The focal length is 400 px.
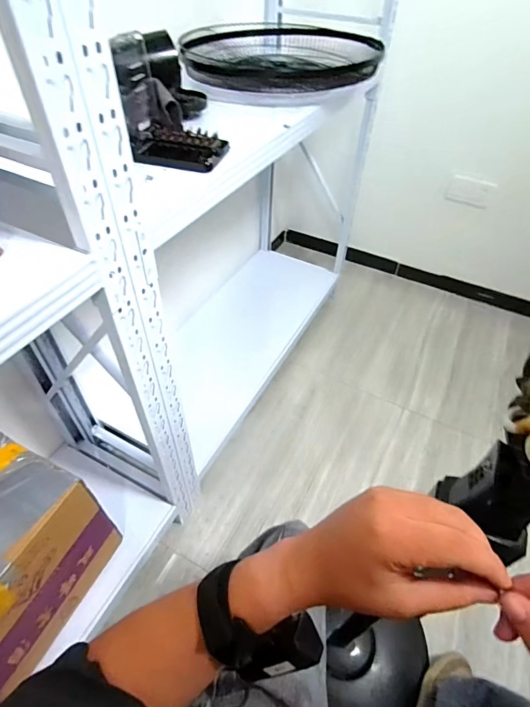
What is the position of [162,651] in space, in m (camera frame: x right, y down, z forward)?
(-0.078, 0.228, 0.308)

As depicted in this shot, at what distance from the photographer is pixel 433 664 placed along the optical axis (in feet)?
3.056

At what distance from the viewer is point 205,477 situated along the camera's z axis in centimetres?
124.0

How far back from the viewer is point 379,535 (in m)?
0.243

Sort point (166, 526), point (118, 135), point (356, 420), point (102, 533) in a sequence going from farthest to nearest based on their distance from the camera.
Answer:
point (356, 420)
point (166, 526)
point (102, 533)
point (118, 135)

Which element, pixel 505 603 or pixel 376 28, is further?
pixel 376 28

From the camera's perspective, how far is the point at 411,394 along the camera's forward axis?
1.506m

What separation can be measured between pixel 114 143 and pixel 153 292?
0.744 feet

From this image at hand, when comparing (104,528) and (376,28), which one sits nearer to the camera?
(104,528)

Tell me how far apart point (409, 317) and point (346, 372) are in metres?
0.454

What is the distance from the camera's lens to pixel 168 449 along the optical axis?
907 mm

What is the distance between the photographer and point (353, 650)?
3.229ft

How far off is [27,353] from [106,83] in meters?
0.678

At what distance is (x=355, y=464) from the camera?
1331 millimetres

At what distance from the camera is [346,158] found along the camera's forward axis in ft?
4.973

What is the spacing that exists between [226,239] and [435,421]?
1.115 m

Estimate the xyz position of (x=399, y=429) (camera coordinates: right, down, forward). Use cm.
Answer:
(46.9, 26.4, 140.3)

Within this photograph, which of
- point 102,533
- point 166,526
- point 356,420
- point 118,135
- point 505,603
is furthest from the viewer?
point 356,420

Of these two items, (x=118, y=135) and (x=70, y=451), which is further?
(x=70, y=451)

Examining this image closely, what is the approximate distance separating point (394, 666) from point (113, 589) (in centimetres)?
67.4

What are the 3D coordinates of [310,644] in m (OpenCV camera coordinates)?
(0.036, 0.231, 0.321)

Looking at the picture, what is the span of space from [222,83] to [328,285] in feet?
3.304

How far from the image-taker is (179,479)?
1.035 m
